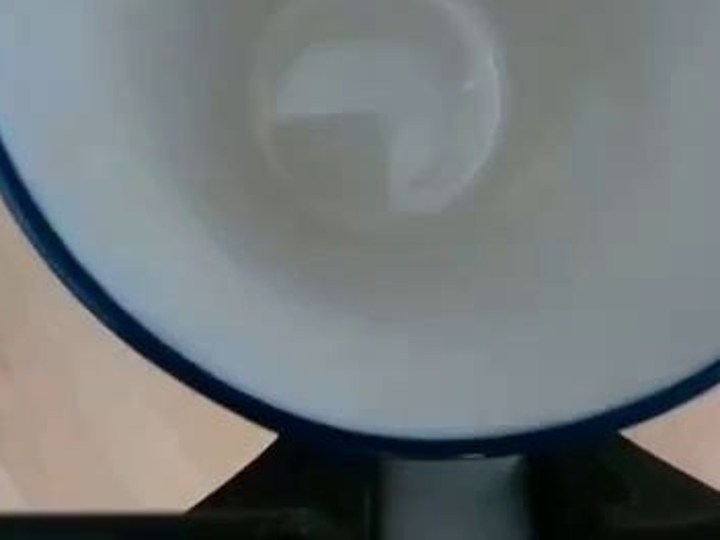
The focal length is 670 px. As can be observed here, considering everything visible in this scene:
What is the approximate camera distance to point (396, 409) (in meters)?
0.07

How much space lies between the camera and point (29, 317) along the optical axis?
178 millimetres

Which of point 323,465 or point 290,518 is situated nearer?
point 290,518

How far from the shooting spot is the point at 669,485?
2.46 inches

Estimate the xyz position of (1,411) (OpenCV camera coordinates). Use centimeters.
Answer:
(-9.8, 3.9, 18.3)

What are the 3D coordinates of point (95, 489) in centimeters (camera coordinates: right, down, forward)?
(-7.5, 6.2, 19.1)

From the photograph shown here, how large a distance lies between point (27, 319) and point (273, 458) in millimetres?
135

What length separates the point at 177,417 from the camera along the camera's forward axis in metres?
0.19

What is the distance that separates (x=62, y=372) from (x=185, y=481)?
0.151ft

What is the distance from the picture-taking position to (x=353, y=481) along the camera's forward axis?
6.4 centimetres

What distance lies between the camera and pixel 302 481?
64 millimetres

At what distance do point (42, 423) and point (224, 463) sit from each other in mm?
51

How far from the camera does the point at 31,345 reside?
0.590 ft

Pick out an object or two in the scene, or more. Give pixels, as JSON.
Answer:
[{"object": "patterned mug", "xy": [437, 152]}]

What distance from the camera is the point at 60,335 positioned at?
0.591 ft

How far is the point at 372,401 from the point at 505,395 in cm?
1.4
